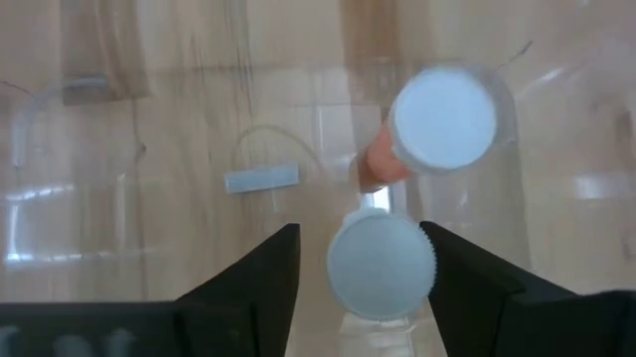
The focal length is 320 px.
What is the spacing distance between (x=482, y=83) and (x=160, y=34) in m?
0.157

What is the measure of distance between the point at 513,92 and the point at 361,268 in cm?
13.3

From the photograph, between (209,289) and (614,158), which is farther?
(614,158)

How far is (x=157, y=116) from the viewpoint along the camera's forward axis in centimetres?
15.0

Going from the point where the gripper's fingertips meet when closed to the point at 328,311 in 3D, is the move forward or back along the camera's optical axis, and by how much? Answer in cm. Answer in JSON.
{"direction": "forward", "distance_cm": 3.5}

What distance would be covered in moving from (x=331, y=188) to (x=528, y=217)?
3.71 inches

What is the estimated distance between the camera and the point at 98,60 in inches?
5.95

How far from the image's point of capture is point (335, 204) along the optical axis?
0.487ft

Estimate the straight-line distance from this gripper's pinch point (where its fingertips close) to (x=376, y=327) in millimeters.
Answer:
61

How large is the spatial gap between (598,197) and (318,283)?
0.460 ft

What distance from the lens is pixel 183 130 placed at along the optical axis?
15.0cm

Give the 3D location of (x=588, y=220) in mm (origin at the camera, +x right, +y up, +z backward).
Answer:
(128, -19, -152)

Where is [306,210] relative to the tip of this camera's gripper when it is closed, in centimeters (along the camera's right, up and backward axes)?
(-1.7, 0.5, -3.9)

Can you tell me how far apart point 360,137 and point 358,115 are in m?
0.011

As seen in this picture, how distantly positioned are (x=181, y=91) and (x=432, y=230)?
0.127 m

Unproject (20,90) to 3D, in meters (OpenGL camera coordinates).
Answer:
(-0.140, 0.042, -0.149)

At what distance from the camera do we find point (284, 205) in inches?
5.81

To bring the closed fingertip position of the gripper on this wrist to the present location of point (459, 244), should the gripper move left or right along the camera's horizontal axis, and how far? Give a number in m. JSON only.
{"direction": "right", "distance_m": 0.026}

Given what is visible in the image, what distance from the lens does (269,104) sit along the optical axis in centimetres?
15.2

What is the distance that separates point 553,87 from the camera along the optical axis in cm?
15.8

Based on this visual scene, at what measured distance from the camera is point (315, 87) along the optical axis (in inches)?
6.04

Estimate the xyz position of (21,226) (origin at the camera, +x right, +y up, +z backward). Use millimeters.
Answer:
(-134, -21, -143)

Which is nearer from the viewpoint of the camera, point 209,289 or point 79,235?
point 209,289

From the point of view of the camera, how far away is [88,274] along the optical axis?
0.467 ft
